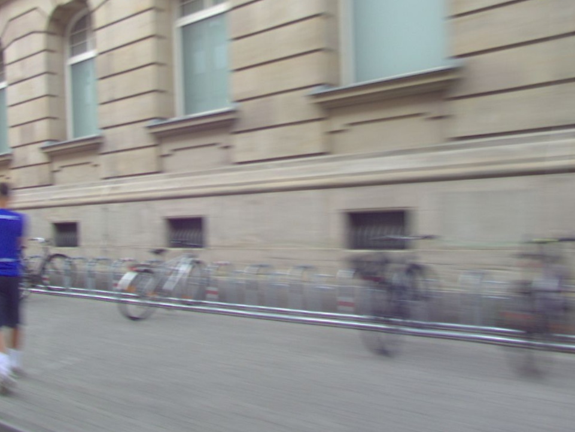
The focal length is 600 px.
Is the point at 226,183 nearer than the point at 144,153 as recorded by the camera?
Yes

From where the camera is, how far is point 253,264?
859 cm

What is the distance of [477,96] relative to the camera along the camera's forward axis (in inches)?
279

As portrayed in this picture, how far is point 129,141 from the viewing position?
10524 mm

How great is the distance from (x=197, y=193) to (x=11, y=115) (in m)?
6.26

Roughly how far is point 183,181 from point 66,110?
14.4 ft

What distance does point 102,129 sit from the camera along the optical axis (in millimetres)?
11027

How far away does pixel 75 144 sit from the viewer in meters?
11.2

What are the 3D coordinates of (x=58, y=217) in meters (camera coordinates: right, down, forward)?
(-4.55, 0.03, 11.45)

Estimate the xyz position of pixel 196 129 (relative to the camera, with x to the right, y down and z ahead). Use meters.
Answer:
(-1.48, -1.34, 9.52)

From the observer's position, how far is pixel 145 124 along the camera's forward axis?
10.3 m

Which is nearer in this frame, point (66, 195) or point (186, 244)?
point (186, 244)

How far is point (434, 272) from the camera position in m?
6.89

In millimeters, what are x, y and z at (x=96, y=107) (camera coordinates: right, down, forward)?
(-3972, -2175, 12026)

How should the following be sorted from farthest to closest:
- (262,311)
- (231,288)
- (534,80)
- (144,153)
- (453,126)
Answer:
(144,153), (231,288), (262,311), (453,126), (534,80)

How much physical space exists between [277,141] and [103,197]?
153 inches

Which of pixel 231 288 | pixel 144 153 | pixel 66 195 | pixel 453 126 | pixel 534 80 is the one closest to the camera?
pixel 534 80

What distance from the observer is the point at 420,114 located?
7554 mm

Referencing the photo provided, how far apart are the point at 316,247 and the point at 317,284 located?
503mm

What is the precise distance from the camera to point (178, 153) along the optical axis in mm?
9923

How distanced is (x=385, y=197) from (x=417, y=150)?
0.67 meters

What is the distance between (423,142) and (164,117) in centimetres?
476

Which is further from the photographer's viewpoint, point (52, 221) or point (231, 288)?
point (52, 221)
